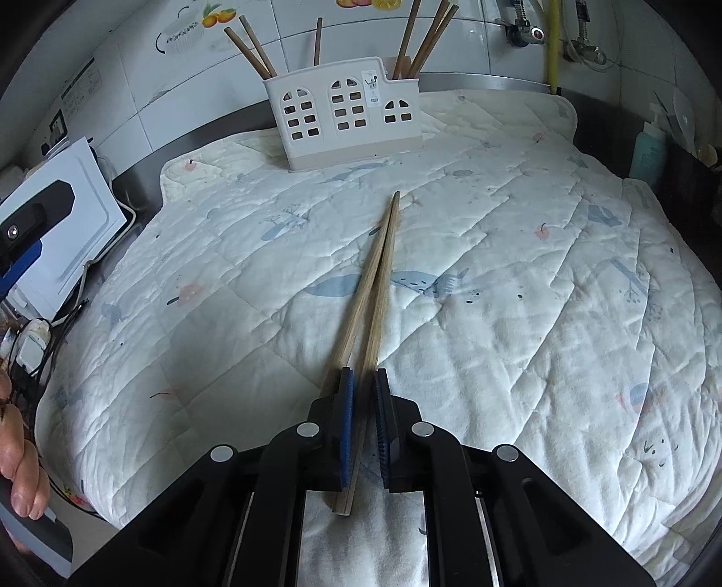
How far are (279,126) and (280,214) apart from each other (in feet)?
0.494

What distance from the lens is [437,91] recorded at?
1.042 ft

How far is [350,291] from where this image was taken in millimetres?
170

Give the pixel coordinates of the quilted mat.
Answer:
(519, 271)

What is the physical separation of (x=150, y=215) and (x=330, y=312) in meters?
0.573

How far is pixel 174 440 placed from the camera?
11.7cm

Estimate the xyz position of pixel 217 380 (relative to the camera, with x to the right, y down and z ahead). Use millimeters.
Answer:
(-83, 42, 142)

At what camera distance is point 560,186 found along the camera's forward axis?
8.95 inches

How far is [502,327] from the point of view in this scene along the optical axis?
0.133 meters

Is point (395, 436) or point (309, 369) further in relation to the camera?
point (309, 369)

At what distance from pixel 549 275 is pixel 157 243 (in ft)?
1.408

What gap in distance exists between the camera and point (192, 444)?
0.115 meters

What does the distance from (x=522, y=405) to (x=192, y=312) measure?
8.69 inches

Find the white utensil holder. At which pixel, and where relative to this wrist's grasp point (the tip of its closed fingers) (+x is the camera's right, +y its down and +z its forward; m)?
(343, 113), offset (-0.022, -0.279, 0.158)

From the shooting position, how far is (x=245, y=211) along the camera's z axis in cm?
28.6

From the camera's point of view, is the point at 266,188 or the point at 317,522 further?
the point at 266,188

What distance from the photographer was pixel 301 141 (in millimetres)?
314

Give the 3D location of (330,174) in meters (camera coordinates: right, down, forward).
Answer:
(-0.036, -0.164, 0.313)

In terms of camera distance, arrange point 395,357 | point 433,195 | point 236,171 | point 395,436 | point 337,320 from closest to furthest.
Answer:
point 395,436, point 395,357, point 337,320, point 433,195, point 236,171
